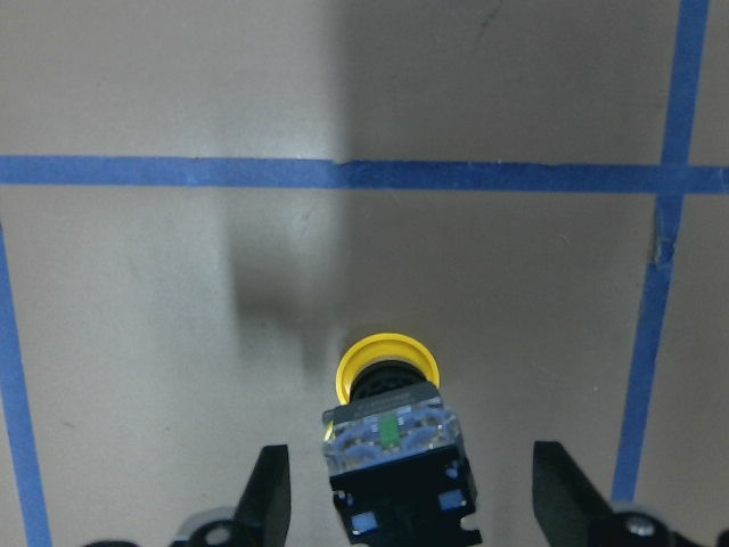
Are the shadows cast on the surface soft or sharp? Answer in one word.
Soft

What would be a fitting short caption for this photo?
Gripper above a yellow-ringed switch part

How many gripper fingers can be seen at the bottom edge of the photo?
Two gripper fingers can be seen.

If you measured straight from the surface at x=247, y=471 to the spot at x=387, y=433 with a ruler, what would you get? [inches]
approximately 4 inches

